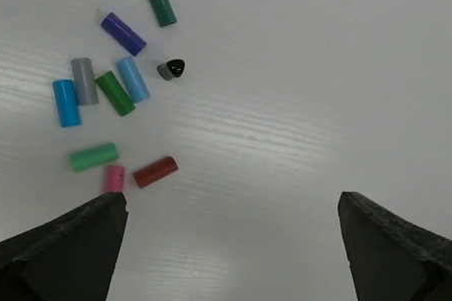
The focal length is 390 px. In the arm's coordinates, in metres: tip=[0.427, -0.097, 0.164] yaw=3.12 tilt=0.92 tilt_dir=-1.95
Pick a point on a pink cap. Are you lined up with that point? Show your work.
Pink cap: at (116, 173)
Spot straight below the gripper: (155, 170)
Error right in the image ≈ -0.027 m
Error up in the image ≈ -0.001 m
Image right, in the arm's axes = (cos(yaw), sin(yaw)) = (cos(3.12), sin(3.12)) = (-1.000, 0.022)
Image up, in the arm's axes = (-sin(yaw), cos(yaw)) = (-0.022, -1.000)
Move = error right * image right + error up * image up = -0.027 * (-1.000, 0.022) + (-0.001) * (-0.022, -1.000) = (0.027, 0.000) m
Goal = tip + move = (0.427, -0.097) + (0.027, 0.000) = (0.454, -0.097) m
Length of the move = sqrt(0.027^2 + 0.000^2) = 0.027 m
Lined up (within 0.02 m)? 0.027 >= 0.02, so no
